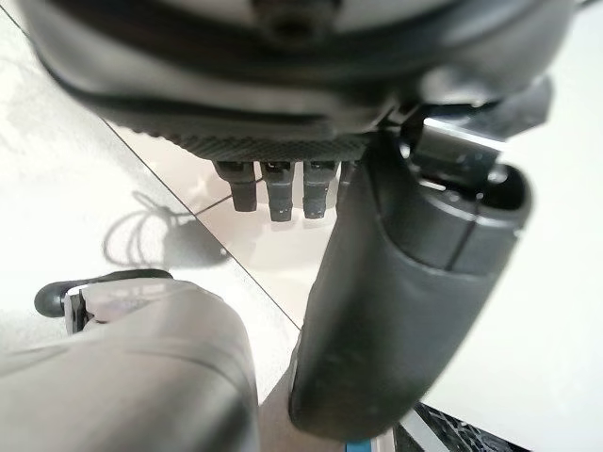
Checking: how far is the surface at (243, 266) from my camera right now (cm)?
About 48.2 centimeters from the camera.
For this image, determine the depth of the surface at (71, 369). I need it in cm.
Roughly 14.6 centimeters from the viewpoint.
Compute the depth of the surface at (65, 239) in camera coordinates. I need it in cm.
Around 50.1 centimeters.
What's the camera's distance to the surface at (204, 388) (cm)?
It's roughly 14.2 centimeters from the lens.
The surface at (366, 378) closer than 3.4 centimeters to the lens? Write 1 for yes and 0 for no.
0
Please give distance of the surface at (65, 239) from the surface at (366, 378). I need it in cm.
I get 62.7 centimeters.
